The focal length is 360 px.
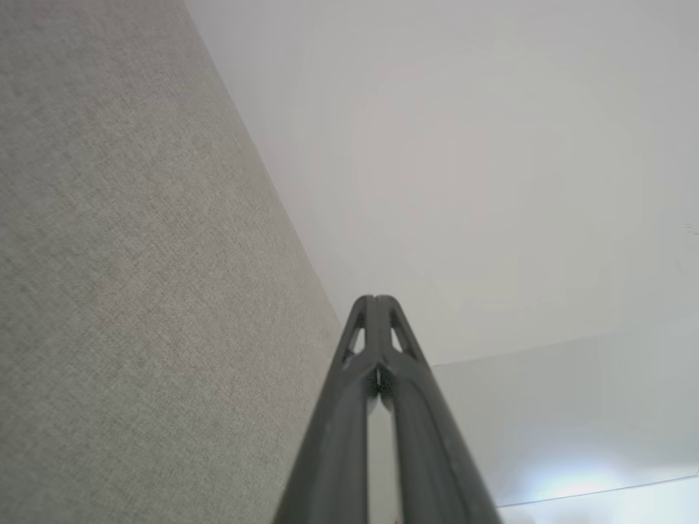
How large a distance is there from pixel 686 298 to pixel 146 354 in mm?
921

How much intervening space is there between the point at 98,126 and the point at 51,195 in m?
0.055

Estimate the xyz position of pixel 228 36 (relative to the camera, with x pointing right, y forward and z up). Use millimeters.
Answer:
(-162, 475, 304)

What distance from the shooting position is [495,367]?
0.859 meters

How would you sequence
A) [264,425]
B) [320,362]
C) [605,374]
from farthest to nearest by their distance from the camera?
[605,374]
[320,362]
[264,425]

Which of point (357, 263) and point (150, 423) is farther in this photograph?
point (357, 263)

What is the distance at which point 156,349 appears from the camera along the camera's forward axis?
7.86 inches

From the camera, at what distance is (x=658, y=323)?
71.1 cm

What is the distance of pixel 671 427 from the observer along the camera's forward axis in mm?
933

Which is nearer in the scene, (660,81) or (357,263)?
(660,81)

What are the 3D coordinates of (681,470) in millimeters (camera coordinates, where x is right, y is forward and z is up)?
(1083, 1061, -689)

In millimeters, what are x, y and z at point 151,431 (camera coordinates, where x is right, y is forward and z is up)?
(-99, 187, -85)

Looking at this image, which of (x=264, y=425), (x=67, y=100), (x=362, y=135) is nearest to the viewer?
(x=67, y=100)

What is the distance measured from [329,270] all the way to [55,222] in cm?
56.2

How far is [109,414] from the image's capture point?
168mm

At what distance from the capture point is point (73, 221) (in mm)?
172

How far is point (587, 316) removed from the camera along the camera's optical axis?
0.726 metres

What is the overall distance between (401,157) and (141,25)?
388 mm

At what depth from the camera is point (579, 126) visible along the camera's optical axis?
0.497 meters

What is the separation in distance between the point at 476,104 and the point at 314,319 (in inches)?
15.02

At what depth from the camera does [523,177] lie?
0.559 m

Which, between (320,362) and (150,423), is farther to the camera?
(320,362)

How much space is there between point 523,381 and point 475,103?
706 mm
